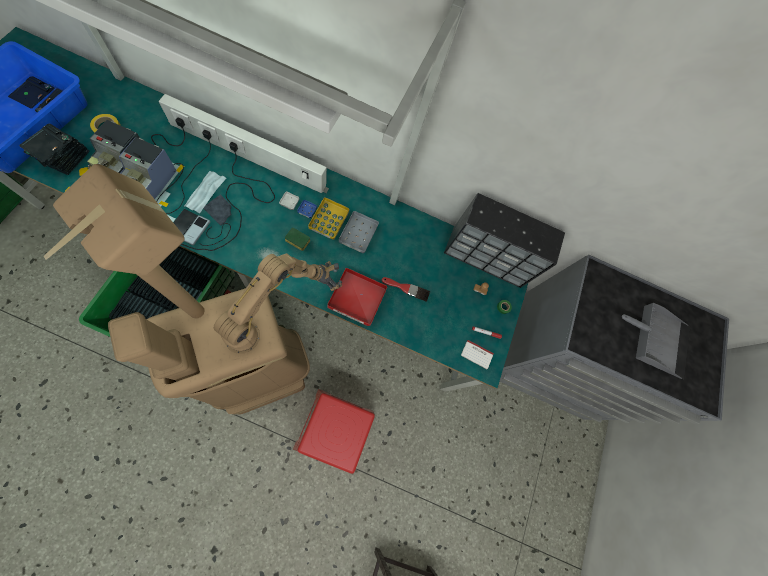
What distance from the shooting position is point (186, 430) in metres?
2.068

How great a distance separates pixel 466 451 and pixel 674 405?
1.104 metres

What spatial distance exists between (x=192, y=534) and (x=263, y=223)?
1602mm

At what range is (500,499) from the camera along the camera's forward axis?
2.201 meters

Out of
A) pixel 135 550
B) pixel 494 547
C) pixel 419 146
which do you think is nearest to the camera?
pixel 419 146

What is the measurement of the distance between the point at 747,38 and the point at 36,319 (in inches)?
122.04

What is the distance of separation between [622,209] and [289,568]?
2243mm

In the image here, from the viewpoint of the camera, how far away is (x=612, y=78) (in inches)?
39.59

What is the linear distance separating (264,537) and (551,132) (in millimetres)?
2247

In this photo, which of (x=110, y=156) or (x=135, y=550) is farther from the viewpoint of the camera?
(x=135, y=550)

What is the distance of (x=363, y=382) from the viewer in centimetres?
229.2

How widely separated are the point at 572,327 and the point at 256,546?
1.871 meters

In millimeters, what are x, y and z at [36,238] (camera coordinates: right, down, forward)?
(-2060, -293, 2266)

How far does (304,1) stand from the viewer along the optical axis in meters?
1.155

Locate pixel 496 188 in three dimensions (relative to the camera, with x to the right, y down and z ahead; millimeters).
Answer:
(452, -400, 1535)

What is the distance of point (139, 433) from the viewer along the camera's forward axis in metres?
2.030

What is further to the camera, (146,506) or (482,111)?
(146,506)

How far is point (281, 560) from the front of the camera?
1.948 meters

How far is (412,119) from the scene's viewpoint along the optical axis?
1.393 m

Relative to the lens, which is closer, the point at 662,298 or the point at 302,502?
the point at 662,298

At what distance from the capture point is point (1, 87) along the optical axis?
1694 mm

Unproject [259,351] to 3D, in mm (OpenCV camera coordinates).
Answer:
(-439, 224, 1346)

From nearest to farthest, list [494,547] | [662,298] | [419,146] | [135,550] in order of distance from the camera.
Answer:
1. [419,146]
2. [662,298]
3. [135,550]
4. [494,547]
